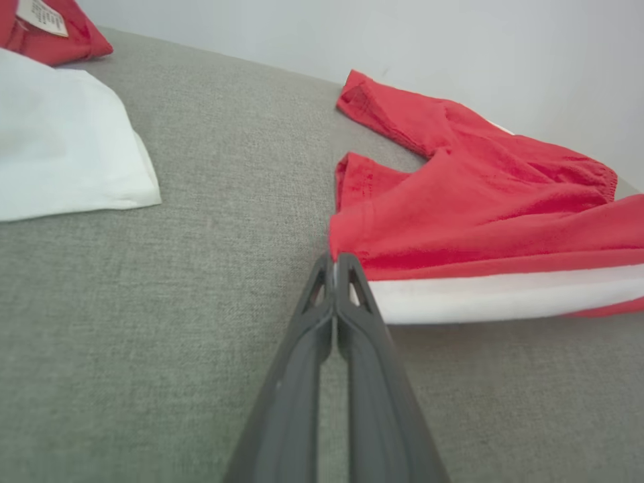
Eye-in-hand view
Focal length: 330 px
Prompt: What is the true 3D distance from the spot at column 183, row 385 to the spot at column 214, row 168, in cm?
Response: 11.7 centimeters

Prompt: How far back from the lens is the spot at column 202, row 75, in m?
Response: 0.265 meters

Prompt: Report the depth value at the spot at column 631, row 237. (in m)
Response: 0.219 meters

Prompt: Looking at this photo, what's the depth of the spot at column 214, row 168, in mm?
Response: 183 millimeters

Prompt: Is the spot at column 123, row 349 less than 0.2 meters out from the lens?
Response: yes

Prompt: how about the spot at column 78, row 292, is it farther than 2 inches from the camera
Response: yes

